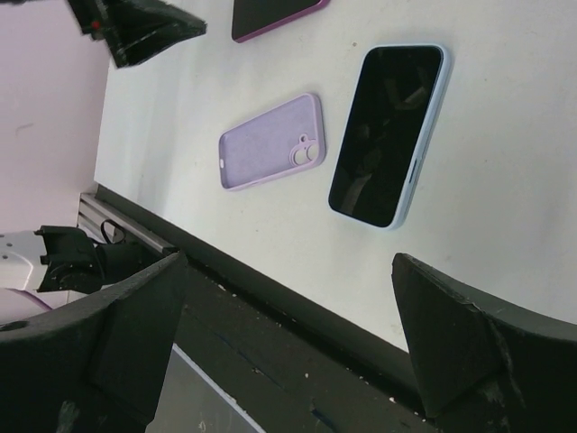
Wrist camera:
**Compare the depth of the spot at pixel (160, 140) and the spot at pixel (295, 77). Which is farther?**
The spot at pixel (160, 140)

**What distance is the spot at pixel (276, 119) from the camera at, in mm?**
385 mm

**Give me the depth of the spot at pixel (361, 232). (in mm)**
313 mm

**Please report the distance between the lens and the spot at pixel (360, 328). (in mm)**
314 mm

**Measure the spot at pixel (160, 140) to the spot at pixel (295, 77), straight line. (in mm)**
280 mm

